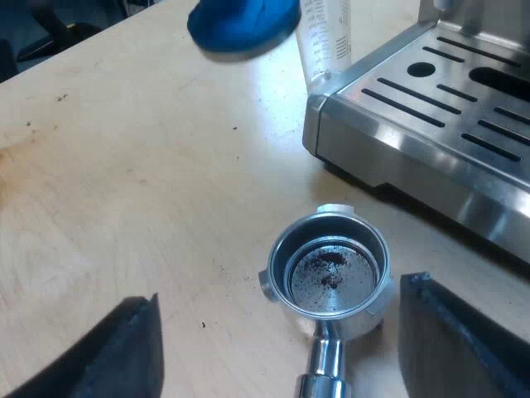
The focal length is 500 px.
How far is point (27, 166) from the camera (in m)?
0.457
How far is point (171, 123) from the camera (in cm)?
46.3
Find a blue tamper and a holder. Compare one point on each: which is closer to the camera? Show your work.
Blue tamper: pixel (244, 25), depth ~ 20.7 cm
Holder: pixel (331, 274), depth ~ 26.2 cm
Compare the depths: 20.7 < 26.2
Closer: blue tamper
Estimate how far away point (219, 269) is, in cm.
33.5
